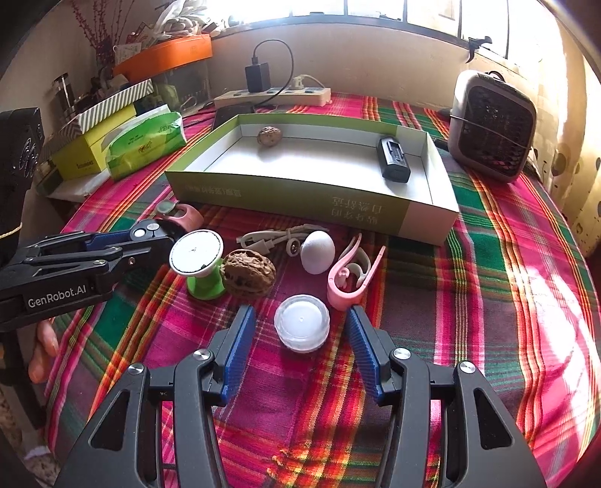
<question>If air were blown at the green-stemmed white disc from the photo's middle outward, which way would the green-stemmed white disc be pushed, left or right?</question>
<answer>left</answer>
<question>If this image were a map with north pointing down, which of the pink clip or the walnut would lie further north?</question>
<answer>the pink clip</answer>
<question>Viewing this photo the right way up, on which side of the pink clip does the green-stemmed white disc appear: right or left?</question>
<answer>left</answer>
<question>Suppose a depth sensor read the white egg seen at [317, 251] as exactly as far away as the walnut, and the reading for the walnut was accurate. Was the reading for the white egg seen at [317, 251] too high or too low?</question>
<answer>too high</answer>
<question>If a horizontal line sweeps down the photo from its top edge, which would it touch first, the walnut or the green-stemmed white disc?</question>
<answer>the walnut</answer>
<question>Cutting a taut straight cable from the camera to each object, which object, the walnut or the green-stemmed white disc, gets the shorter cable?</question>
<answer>the green-stemmed white disc</answer>
